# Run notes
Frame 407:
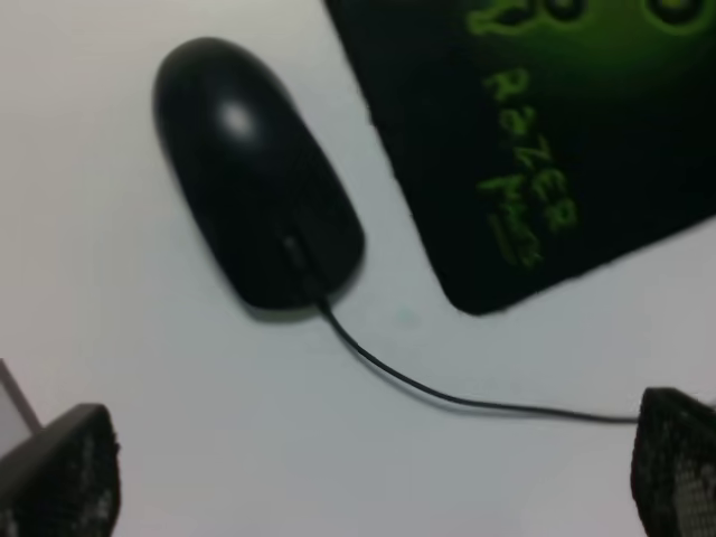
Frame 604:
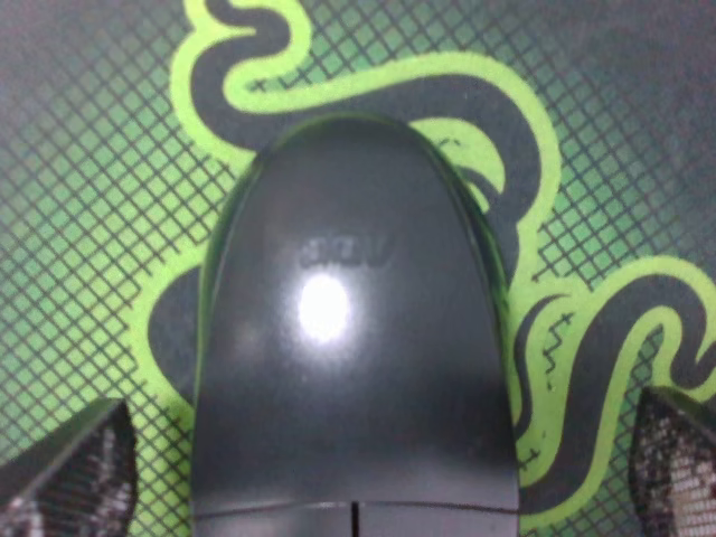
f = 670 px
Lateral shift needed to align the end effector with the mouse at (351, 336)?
5 millimeters to the left

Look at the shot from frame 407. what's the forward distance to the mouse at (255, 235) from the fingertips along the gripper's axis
About 145 millimeters

